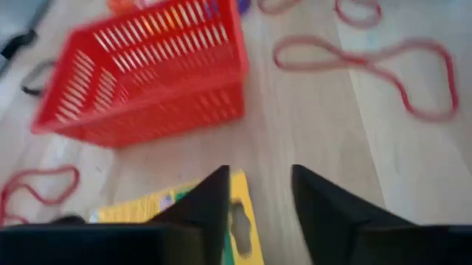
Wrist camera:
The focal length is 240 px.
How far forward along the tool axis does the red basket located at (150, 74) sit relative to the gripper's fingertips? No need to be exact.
The red basket located at (150, 74) is 152 millimeters ahead.
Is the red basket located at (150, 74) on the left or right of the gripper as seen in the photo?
Looks like left.
